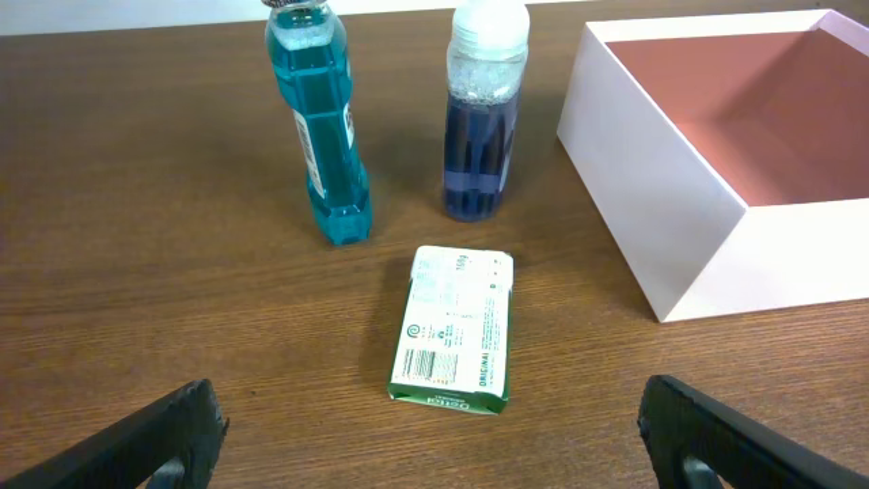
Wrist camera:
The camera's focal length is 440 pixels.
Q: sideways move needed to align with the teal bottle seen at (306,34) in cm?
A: Close to 5.7 cm to the left.
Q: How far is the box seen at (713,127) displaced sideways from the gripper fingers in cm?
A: About 24.3 cm to the right, I think.
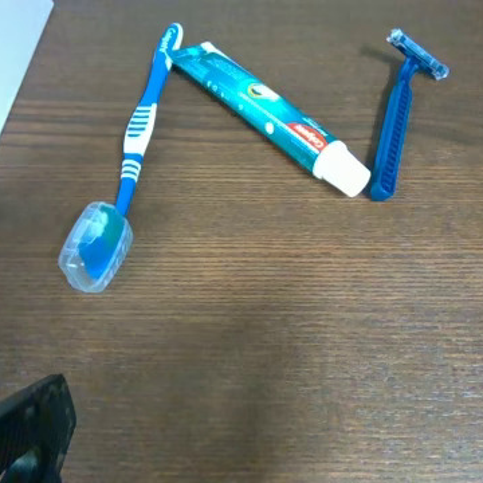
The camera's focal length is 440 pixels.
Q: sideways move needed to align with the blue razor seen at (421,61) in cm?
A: Close to 8.5 cm to the right.
